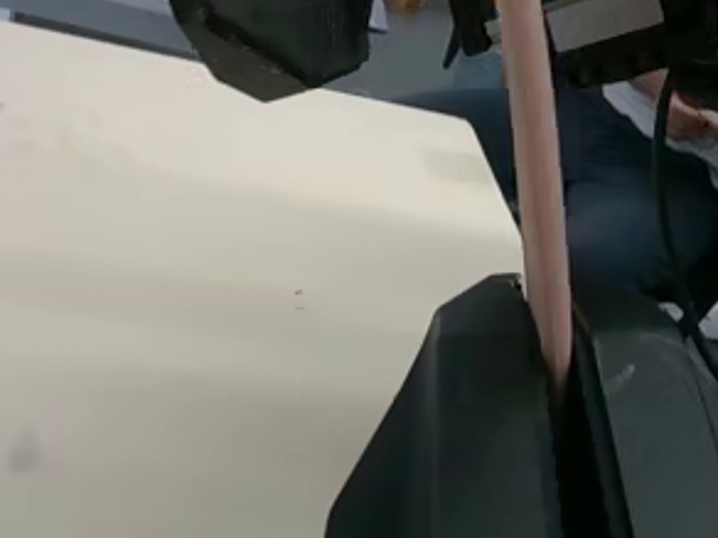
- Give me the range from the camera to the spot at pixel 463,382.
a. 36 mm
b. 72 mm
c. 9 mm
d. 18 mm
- b
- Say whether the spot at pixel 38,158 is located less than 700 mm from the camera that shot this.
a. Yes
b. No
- a
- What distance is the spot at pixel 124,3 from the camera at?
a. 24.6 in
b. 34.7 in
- b
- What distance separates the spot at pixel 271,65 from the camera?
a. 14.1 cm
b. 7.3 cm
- a
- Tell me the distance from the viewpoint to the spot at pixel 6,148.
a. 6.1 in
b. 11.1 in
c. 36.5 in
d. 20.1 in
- d
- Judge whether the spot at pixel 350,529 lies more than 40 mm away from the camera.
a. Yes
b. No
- a
